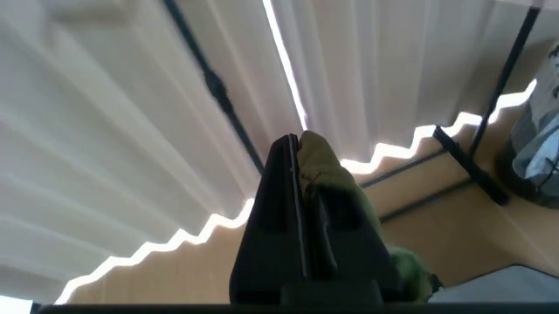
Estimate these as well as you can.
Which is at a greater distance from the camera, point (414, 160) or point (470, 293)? point (414, 160)
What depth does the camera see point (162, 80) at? approx. 27.5 inches
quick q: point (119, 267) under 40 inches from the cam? no
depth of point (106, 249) approx. 47.8 inches
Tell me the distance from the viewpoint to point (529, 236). approx. 37.0 inches
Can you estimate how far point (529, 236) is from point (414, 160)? approx. 17.4 inches
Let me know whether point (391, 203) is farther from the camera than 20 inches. yes
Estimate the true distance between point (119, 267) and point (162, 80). approx. 41.2 inches
